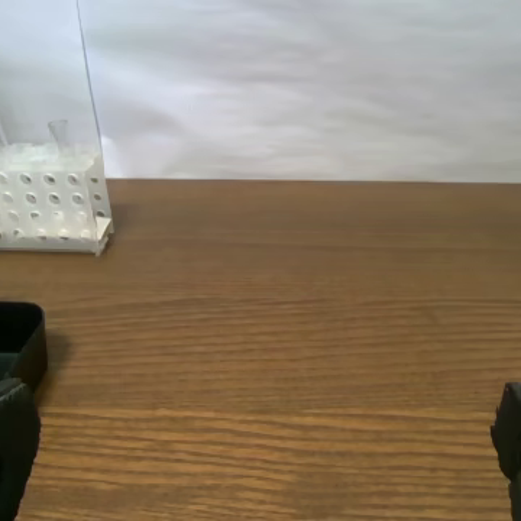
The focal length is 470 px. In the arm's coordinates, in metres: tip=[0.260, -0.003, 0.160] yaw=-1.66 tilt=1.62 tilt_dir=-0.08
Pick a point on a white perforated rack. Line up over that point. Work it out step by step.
White perforated rack: pixel (13, 196)
Where the gripper would land: below the image
Offset right in the image: about -0.258 m
Offset up in the image: about 0.322 m
Image right, in the arm's axes = (cos(yaw), sin(yaw)) = (cos(-1.66), sin(-1.66)) = (-0.089, -0.996)
Image up, in the arm's axes = (-sin(yaw), cos(yaw)) = (0.996, -0.089)
Move = offset right * image right + offset up * image up = -0.258 * (-0.089, -0.996) + 0.322 * (0.996, -0.089) = (0.344, 0.228) m
New position = tip + move = (0.260, -0.003) + (0.344, 0.228) = (0.604, 0.225) m
Length of the move = sqrt(0.344^2 + 0.228^2) = 0.413 m
Lined up before the move (within 0.02 m)? 0.413 >= 0.02, so no
